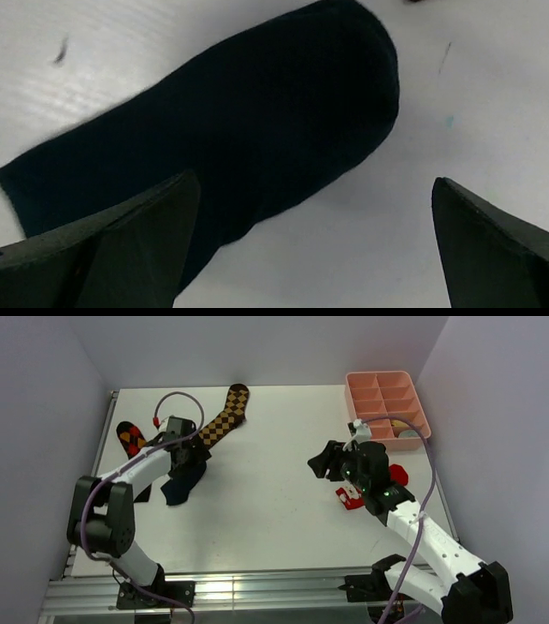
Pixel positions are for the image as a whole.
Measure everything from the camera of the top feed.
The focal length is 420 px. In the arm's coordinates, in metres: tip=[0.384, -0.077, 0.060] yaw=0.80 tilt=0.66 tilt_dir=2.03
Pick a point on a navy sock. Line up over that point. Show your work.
Navy sock: pixel (236, 122)
Going straight down, the gripper lands at: (296, 150)
Offset right in the picture ≈ -0.025 m
Offset up in the picture ≈ 0.015 m
Picture right, in the arm's axes = (cos(yaw), sin(yaw)) = (cos(0.80), sin(0.80)) = (0.697, 0.717)
Picture up, in the arm's axes = (-sin(yaw), cos(yaw)) = (-0.717, 0.697)
Move = offset right × picture right + offset up × picture up = -0.025 × (0.697, 0.717) + 0.015 × (-0.717, 0.697) = (-0.028, -0.007) m
Target = tip + move = (0.384, -0.077) + (-0.028, -0.007) = (0.356, -0.084) m
Length of the move = √((-0.028)² + (-0.007)²) = 0.029 m
Lined up before the move (within 0.02 m)? 0.029 ≥ 0.02, so no
